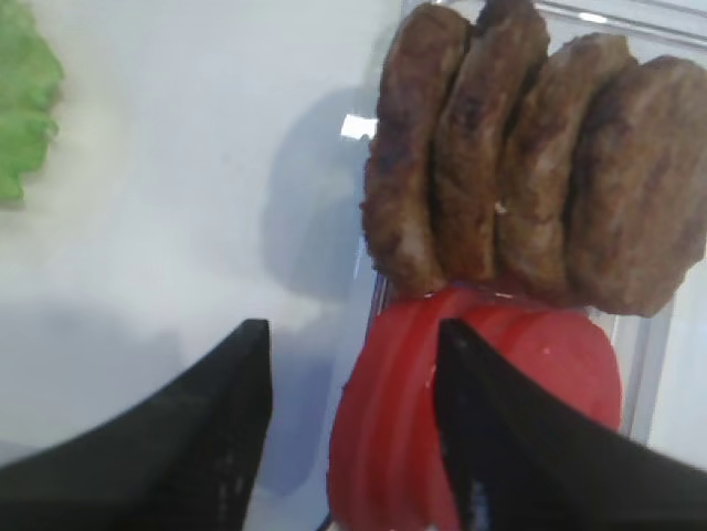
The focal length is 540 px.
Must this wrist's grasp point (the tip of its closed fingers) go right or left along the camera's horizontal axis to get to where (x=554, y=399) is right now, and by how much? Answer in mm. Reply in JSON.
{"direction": "right", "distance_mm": 31}

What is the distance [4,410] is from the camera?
213mm

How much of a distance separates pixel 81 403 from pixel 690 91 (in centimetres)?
24.8

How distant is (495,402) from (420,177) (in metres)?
0.070

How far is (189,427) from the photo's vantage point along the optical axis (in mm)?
73

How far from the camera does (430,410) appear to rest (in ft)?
0.529

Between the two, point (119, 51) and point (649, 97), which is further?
point (119, 51)

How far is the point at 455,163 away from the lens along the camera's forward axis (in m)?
0.145

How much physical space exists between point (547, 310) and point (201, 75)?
161 millimetres

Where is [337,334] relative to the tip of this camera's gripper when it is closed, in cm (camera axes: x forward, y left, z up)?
(9.6, 0.7, -1.0)

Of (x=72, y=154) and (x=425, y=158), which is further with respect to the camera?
(x=72, y=154)

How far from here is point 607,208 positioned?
0.534 feet

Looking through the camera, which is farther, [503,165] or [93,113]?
[93,113]

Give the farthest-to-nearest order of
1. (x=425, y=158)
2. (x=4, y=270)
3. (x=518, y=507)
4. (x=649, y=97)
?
(x=4, y=270), (x=649, y=97), (x=425, y=158), (x=518, y=507)

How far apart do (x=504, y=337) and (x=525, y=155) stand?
61 mm

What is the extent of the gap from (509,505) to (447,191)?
0.298ft

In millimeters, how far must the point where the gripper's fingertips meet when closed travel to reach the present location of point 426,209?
48

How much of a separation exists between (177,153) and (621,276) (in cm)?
16.9

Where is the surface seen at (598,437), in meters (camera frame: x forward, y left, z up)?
(0.072, -0.032, -0.025)

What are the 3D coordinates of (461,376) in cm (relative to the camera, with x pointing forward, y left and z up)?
(9.8, -1.9, -2.3)

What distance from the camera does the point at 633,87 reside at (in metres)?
0.164

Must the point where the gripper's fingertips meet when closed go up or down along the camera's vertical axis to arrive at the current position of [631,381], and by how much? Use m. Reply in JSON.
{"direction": "down", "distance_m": 0.030}

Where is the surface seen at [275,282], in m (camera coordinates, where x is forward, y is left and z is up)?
(0.217, 0.033, -0.014)

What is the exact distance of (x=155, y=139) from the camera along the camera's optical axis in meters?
0.216

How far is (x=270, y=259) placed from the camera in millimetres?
217

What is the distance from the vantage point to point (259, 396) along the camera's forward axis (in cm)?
10.7

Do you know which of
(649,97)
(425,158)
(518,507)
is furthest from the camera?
(649,97)
